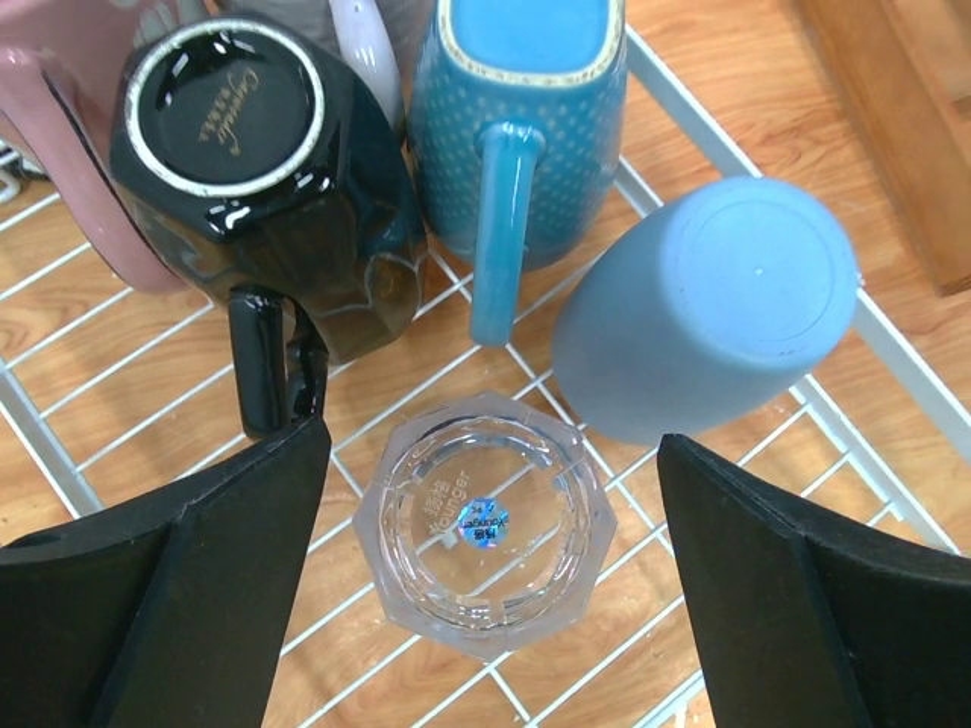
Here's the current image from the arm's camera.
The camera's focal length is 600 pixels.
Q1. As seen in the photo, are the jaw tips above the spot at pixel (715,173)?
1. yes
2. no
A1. 2. no

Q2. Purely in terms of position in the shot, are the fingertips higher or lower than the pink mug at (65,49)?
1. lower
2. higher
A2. 1. lower

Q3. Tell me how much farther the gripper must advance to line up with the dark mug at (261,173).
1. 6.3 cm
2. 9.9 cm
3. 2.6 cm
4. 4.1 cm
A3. 4. 4.1 cm

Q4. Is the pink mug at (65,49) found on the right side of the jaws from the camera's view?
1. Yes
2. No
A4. 2. No

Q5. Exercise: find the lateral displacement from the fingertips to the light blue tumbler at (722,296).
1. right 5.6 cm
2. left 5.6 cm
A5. 1. right 5.6 cm

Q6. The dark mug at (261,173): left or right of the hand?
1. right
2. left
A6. 2. left

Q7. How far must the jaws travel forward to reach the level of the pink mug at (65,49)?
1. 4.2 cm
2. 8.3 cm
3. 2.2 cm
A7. 2. 8.3 cm

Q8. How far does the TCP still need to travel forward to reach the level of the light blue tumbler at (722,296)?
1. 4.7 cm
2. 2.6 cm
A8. 2. 2.6 cm

